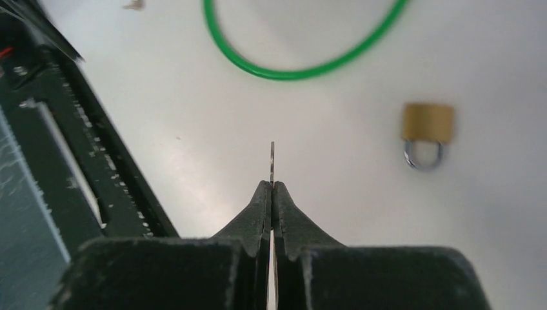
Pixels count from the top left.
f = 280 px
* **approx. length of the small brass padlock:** 7.2cm
